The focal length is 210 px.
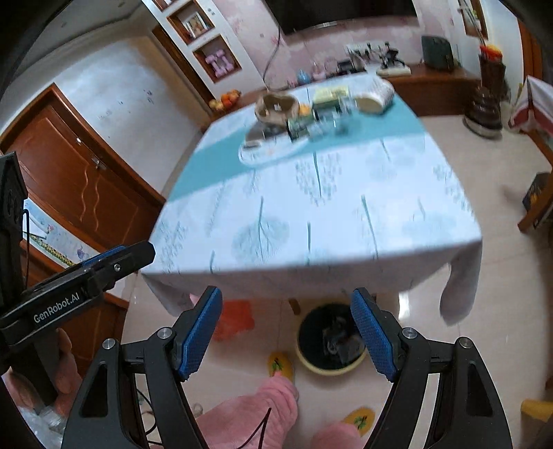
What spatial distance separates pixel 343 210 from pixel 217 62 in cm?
192.9

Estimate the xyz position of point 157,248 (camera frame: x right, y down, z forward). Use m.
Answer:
(-0.308, 0.024, 0.455)

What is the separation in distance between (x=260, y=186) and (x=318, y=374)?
29.81 inches

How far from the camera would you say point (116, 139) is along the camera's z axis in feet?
5.31

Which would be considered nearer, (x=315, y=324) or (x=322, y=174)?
(x=322, y=174)

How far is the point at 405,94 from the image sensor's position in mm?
1125

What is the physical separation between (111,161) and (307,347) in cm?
234.5

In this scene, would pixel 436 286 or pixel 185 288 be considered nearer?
pixel 185 288

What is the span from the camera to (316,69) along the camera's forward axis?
54.81 inches

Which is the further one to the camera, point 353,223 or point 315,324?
point 315,324

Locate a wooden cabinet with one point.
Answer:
(86,179)

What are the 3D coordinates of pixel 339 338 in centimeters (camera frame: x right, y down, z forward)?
(20.2, 36.5, 70.3)

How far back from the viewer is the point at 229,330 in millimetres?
950

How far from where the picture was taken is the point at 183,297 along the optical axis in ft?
1.84

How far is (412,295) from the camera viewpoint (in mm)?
736

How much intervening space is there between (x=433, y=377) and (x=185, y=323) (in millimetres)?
889

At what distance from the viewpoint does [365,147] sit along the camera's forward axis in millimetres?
340

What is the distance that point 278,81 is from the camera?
1.52 m
